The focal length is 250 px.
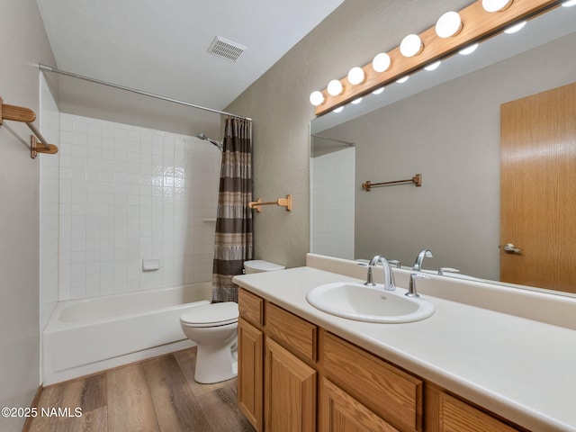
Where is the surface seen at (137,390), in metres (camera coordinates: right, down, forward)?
(-1.00, 1.16, 1.68)

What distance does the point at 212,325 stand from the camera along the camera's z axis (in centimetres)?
168

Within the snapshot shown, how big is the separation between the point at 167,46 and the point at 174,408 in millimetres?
2464

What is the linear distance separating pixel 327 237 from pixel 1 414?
169cm

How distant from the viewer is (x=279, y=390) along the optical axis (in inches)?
41.3

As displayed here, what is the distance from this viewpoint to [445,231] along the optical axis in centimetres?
108

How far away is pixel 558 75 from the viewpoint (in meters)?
0.82

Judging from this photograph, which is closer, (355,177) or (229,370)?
(355,177)

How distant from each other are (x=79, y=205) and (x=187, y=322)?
5.41 feet

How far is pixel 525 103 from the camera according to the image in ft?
2.88

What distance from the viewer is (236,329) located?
1772 mm

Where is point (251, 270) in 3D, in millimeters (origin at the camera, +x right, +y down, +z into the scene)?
(-294, 439, 2039)

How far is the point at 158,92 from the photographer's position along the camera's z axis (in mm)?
2588

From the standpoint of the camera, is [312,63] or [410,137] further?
[312,63]

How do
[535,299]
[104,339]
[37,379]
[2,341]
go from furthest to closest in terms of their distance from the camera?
[104,339], [37,379], [2,341], [535,299]

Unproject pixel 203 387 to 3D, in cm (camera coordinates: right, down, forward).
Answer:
(-57, 116, 171)

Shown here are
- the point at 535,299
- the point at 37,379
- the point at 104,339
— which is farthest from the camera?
the point at 104,339

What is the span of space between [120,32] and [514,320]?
8.74 feet

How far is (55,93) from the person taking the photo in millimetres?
2143

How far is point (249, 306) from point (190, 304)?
50.4 inches

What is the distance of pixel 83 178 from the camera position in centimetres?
238

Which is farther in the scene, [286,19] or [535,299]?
[286,19]

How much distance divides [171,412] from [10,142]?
1.63 m
